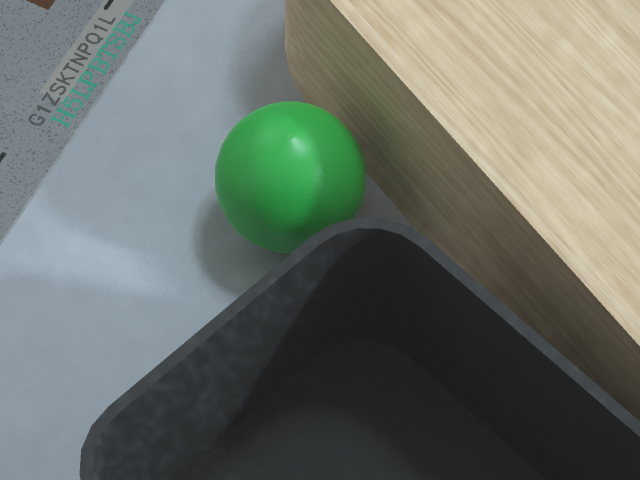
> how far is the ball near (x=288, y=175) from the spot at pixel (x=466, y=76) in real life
They're about 11.6 cm apart.
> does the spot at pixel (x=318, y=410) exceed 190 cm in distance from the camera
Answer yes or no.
No.
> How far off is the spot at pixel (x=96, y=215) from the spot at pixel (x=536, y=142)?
Roughly 17.4 cm in a straight line.
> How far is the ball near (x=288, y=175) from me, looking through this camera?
The camera is 81.2 cm from the ball near (x=288, y=175).
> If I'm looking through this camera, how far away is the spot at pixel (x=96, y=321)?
Roughly 84.2 cm.
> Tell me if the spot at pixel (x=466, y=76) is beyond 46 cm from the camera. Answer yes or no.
Yes.
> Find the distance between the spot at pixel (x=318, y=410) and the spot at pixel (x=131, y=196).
About 11.8 cm.
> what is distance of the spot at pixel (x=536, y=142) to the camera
Approximately 88.0 cm.
